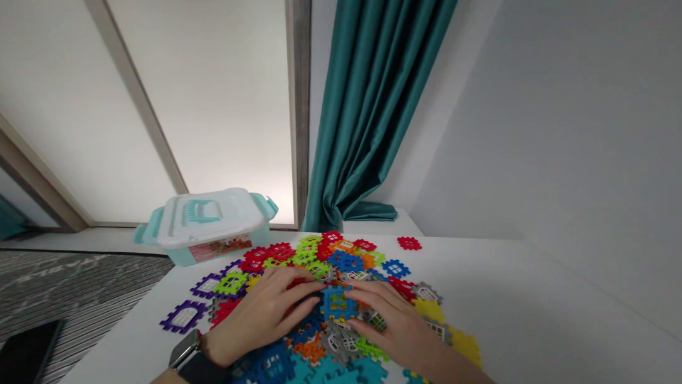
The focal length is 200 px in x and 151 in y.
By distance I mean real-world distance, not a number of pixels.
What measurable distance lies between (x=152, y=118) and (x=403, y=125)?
123.3 centimetres

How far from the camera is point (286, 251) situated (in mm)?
465

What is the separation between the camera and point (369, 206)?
47.48 inches

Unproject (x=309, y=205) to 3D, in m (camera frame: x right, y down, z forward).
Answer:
(-0.173, 0.103, 1.070)

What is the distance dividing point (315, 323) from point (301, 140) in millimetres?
931

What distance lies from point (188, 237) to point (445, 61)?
1257mm

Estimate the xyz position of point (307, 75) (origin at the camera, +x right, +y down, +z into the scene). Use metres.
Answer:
(-0.140, -0.639, 0.796)

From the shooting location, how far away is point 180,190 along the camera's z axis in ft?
4.080

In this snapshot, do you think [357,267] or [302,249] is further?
[302,249]

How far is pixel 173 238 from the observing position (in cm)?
32.1

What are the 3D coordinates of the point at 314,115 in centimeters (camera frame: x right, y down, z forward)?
(-13.1, -48.4, 92.5)

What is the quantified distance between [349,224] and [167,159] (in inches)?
47.26

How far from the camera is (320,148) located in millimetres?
861

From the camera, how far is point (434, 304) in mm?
368

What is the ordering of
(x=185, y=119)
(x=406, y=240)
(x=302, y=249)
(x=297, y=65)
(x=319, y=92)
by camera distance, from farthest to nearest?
(x=185, y=119) > (x=319, y=92) > (x=297, y=65) > (x=406, y=240) > (x=302, y=249)

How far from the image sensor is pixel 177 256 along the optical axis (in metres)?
0.379

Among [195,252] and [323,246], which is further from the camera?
[323,246]

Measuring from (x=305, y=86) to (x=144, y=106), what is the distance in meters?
0.803

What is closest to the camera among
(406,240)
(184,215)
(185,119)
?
(184,215)

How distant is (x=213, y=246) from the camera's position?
1.338 feet

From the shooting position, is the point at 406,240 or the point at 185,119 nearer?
the point at 406,240

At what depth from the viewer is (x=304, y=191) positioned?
45.78 inches

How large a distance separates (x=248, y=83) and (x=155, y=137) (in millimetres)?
644
